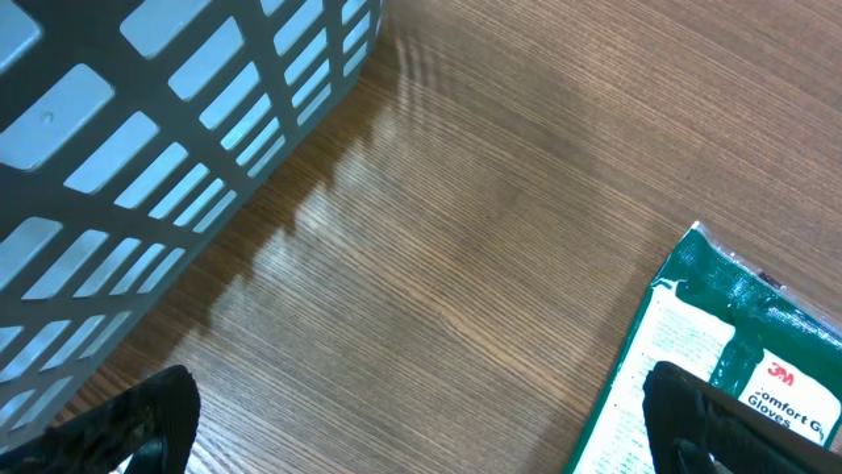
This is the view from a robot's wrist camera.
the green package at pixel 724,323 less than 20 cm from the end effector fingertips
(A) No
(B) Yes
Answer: (A)
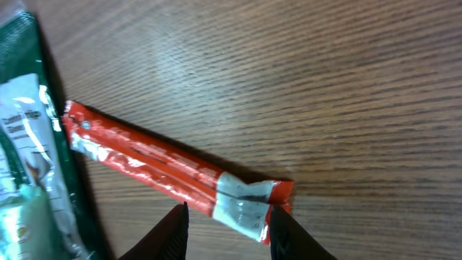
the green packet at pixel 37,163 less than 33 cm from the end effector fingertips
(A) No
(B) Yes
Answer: (B)
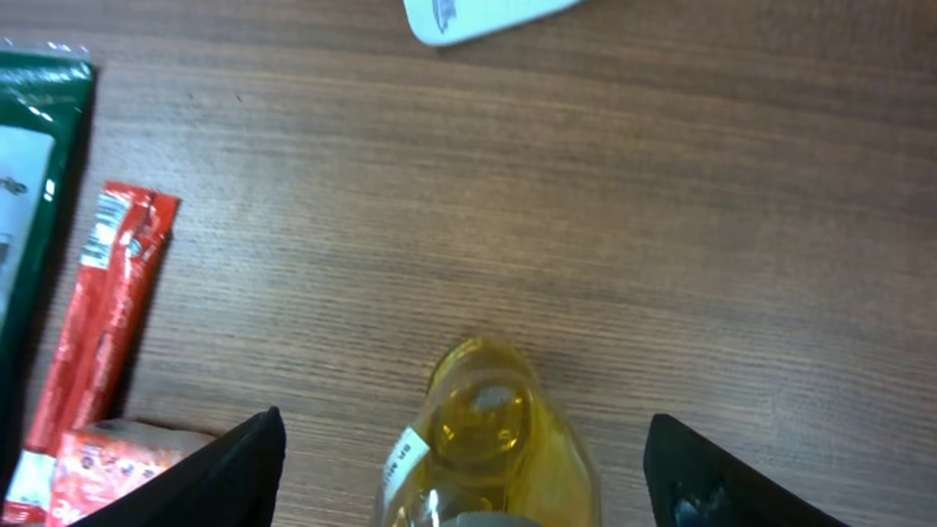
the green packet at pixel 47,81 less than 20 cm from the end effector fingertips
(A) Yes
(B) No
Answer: (B)
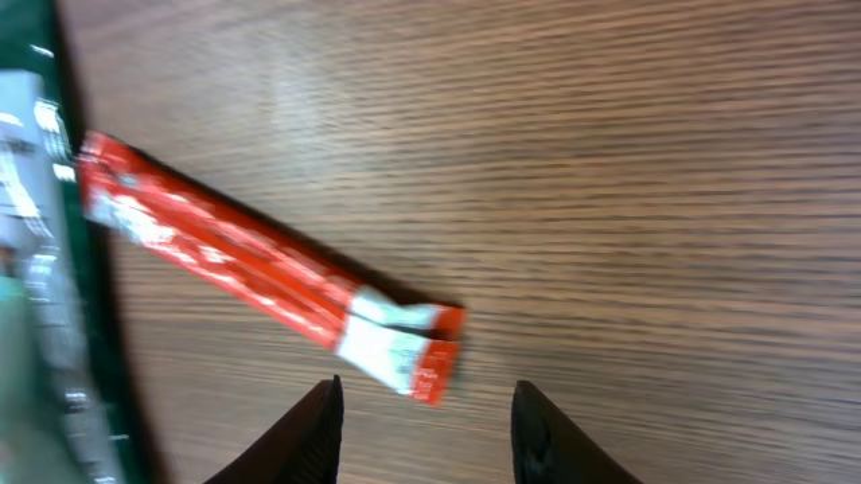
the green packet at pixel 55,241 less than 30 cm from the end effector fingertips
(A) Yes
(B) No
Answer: (A)
